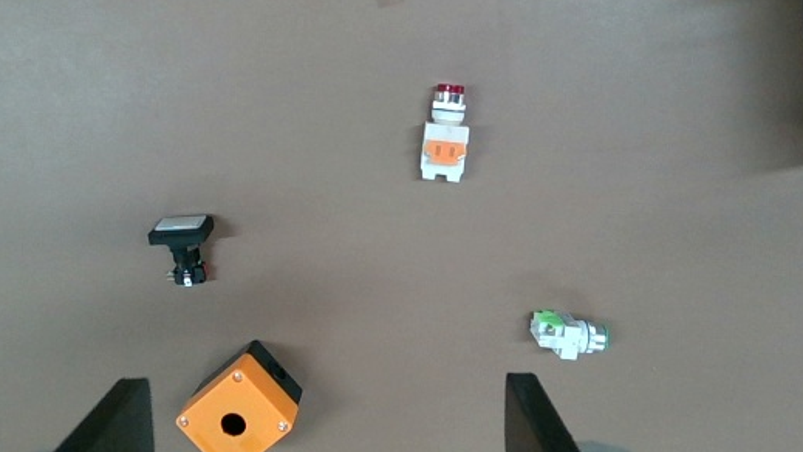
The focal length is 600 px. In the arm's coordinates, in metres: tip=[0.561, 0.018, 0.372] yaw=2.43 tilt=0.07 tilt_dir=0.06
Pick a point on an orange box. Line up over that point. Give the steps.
Orange box: pixel (239, 412)
Where the gripper would land: (381, 173)
Offset right in the image ≈ -0.121 m
Offset up in the image ≈ -0.192 m
Image right, in the arm's axes = (cos(yaw), sin(yaw)) = (cos(2.43), sin(2.43)) = (-0.757, 0.653)
Image up, in the arm's axes = (-sin(yaw), cos(yaw)) = (-0.653, -0.757)
Move = offset right × image right + offset up × image up = -0.121 × (-0.757, 0.653) + (-0.192) × (-0.653, -0.757) = (0.217, 0.066) m
Target = tip + move = (0.561, 0.018) + (0.217, 0.066) = (0.778, 0.084) m
Length of the move = √(0.217² + 0.066²) = 0.227 m
Lined up before moving (within 0.02 m)? 0.227 ≥ 0.02, so no
